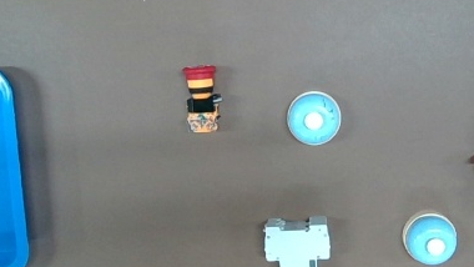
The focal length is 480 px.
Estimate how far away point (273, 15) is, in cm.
56.5
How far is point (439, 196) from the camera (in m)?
0.591
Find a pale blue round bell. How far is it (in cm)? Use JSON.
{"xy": [313, 115], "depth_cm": 54.2}
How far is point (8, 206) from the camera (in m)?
0.613
